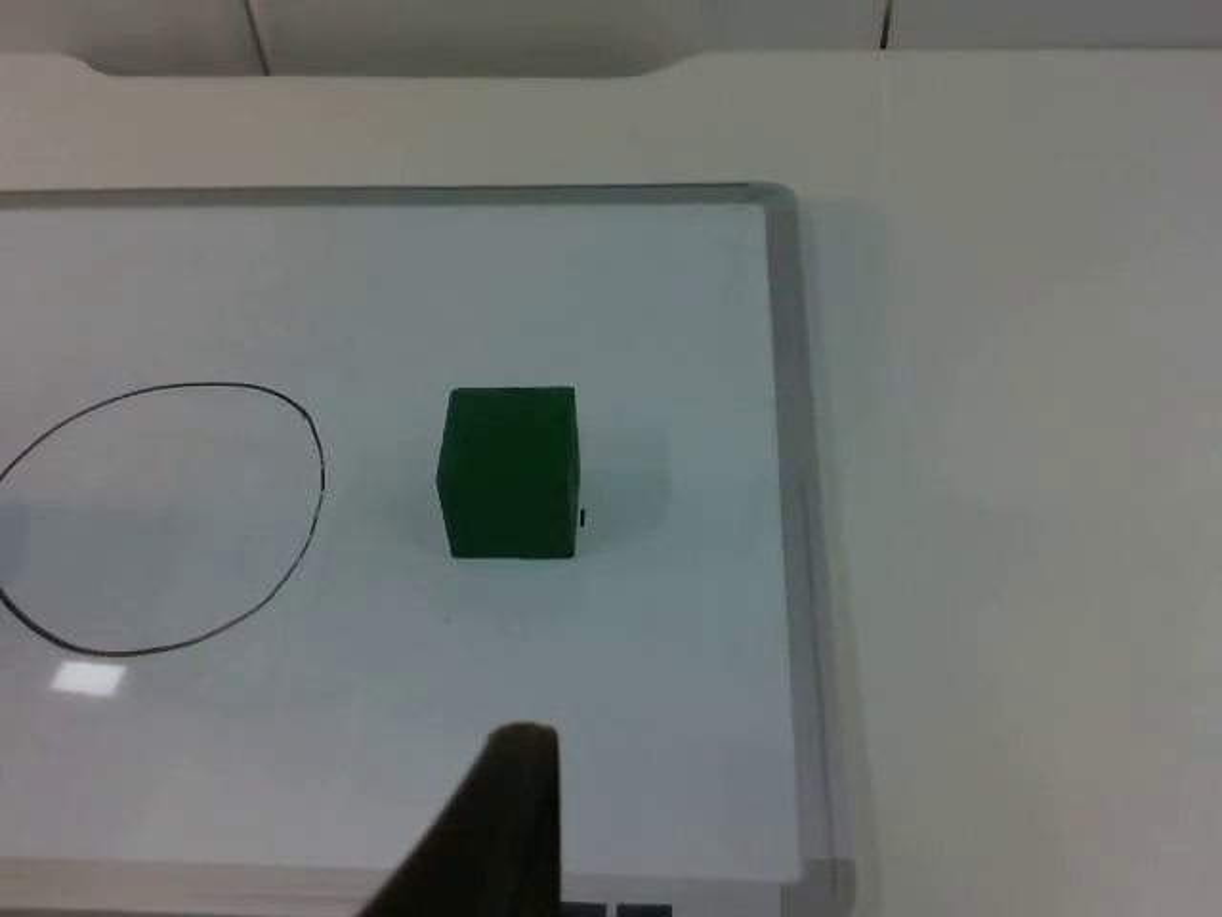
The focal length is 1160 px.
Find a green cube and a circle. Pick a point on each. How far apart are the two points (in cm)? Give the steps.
Green cube: at (506, 467), depth ≈ 42.3 cm
Circle: at (149, 511), depth ≈ 48.9 cm
Difference in the image plane ≈ 15.5 cm
Depth difference = 48.9 - 42.3 = 6.6 cm
Total distance = √(difference in the image plane² + depth difference²) = √(15.5² + 6.6²) = 16.8 cm
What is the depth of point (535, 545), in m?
0.451
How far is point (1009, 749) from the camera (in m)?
0.401
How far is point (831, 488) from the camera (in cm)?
48.0
